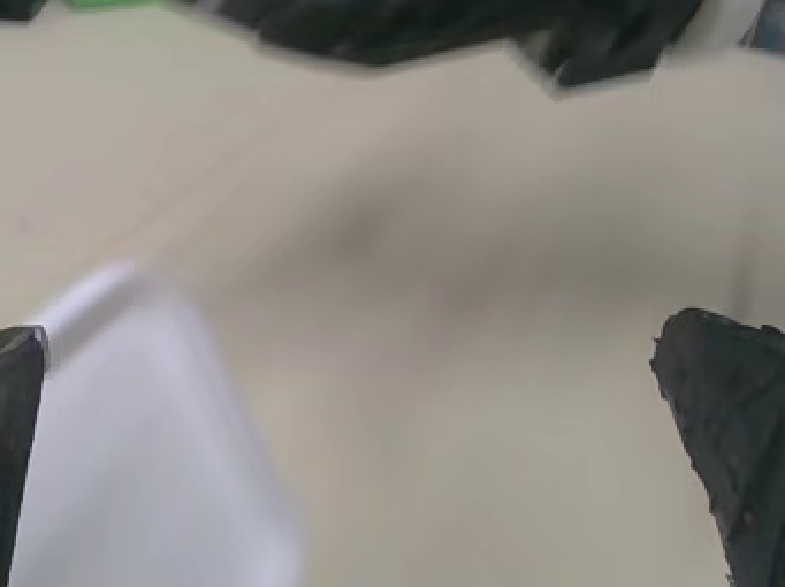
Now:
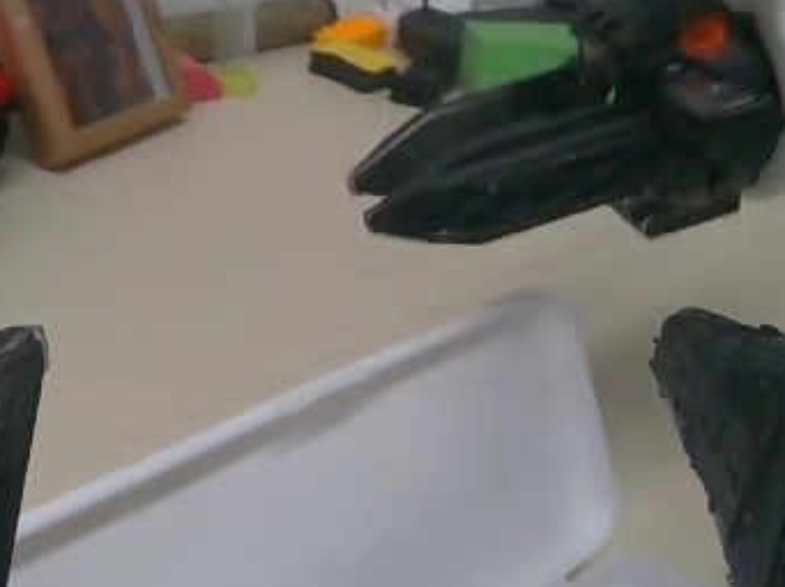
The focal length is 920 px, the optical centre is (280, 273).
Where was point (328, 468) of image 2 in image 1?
out of view
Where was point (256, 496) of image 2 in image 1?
out of view
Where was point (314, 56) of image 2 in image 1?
out of view
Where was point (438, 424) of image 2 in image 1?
out of view
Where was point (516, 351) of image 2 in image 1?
[106, 373]
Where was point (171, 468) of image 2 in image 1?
out of view
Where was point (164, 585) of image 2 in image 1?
out of view
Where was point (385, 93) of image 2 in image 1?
out of view
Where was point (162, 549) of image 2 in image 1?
out of view
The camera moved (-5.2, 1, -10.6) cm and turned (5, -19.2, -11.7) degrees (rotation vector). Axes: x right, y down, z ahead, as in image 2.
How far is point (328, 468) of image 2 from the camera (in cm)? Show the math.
Same point in image 1: out of view, so can't triangulate
Depth by eye ≈ 24.5 cm
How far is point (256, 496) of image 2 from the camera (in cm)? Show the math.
Same point in image 1: out of view, so can't triangulate
Depth by eye ≈ 23.3 cm
